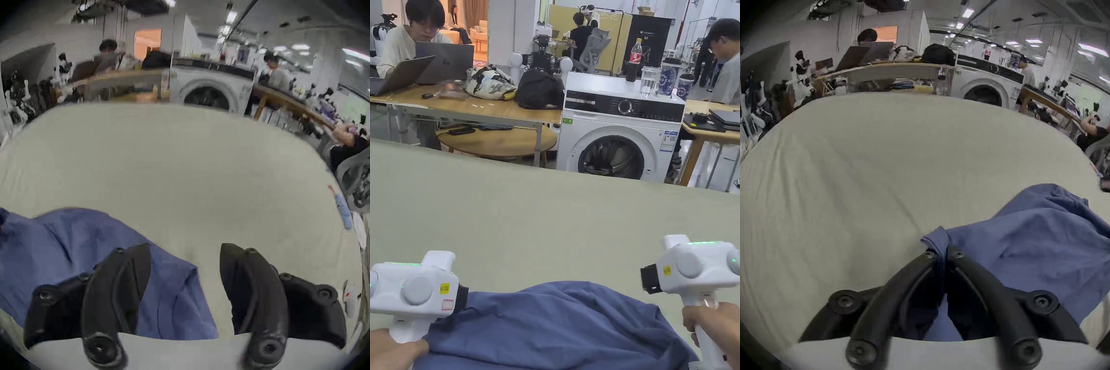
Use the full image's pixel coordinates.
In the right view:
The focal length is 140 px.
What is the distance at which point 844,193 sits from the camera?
0.637ft

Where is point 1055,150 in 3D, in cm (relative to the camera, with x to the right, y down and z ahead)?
(53.1, -14.8, 37.9)

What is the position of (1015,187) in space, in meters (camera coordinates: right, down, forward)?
(0.170, 0.005, 0.223)

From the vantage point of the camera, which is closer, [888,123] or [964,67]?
[888,123]

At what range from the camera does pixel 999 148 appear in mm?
309

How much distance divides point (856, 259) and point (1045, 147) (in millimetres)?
644

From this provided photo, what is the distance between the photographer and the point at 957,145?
0.298 metres

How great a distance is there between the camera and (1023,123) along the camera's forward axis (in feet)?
1.680

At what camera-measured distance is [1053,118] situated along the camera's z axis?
233.9 cm

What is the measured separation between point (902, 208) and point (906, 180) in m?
0.052

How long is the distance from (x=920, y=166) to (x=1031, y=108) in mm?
5354

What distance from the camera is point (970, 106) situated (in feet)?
1.851

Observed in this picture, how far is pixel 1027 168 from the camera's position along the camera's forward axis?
26.7 centimetres

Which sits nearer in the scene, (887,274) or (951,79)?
(887,274)

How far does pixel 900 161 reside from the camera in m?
0.249

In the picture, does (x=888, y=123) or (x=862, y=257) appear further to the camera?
(x=888, y=123)

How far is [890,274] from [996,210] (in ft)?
0.569
